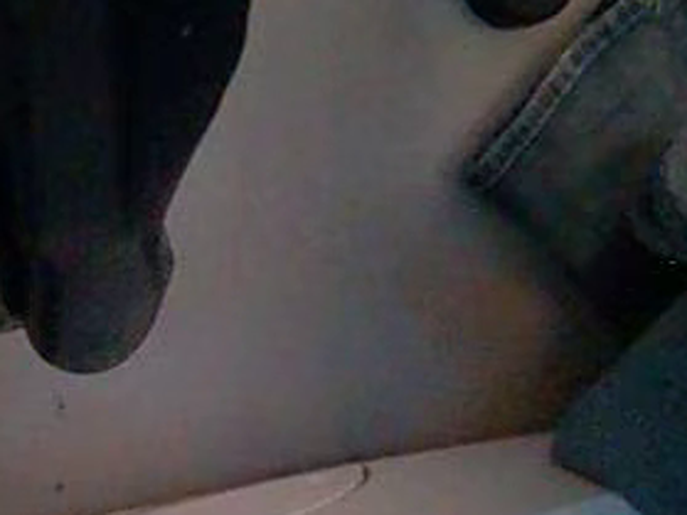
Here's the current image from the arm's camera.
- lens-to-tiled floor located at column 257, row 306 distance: 525 mm.
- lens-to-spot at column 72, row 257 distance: 73 mm.
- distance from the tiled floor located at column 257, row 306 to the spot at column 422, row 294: 91 mm.
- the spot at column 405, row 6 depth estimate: 547 mm.
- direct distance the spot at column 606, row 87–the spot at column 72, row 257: 513 mm.
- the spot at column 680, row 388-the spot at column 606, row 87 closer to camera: The spot at column 680, row 388.
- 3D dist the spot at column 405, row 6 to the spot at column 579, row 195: 136 mm.
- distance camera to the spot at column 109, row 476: 497 mm.
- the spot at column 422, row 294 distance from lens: 554 mm.
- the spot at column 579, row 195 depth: 558 mm.
